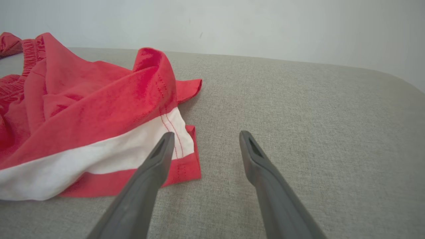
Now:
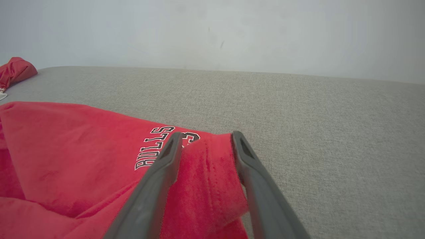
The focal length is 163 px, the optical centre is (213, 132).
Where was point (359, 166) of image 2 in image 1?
[288, 102]
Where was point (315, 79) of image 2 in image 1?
[271, 59]
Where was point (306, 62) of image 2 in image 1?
[270, 53]
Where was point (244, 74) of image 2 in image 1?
[216, 54]
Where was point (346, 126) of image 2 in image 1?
[285, 82]
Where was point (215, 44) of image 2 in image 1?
[194, 34]
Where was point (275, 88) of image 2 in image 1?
[238, 62]
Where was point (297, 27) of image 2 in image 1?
[262, 22]
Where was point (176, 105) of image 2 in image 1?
hidden
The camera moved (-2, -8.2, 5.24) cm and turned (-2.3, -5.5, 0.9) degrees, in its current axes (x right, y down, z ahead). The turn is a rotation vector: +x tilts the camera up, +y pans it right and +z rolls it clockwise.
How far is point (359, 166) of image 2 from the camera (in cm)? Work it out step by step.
Same point in image 1: (288, 102)
Lens distortion: small
Corrected for the turn = (288, 102) rotated by (2.3, 5.5, -0.9) degrees = (308, 92)
Disparity in y = 92 − 166 = -74 px
Pixels from centre = 92 − 132 = -40 px
Depth = (focal length × move down − pixels from centre × move ahead) ÷ disparity = (163 × (-8.2) − (-40) × 5.24) ÷ (-74) = (-1336.6 − (-209.6)) ÷ (-74) = -1127 ÷ (-74) = 15.2 cm
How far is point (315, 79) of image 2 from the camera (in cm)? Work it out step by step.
Same point in image 1: (271, 59)
Lens distortion: small
Corrected for the turn = (271, 59) rotated by (2.3, 5.5, -0.9) degrees = (289, 47)
Disparity in y = 47 − 79 = -32 px
Pixels from centre = 47 − 132 = -85 px
Depth = (focal length × move down − pixels from centre × move ahead) ÷ disparity = (163 × (-8.2) − (-85) × 5.24) ÷ (-32) = (-1336.6 − (-445.4)) ÷ (-32) = -891.2 ÷ (-32) = 27.9 cm
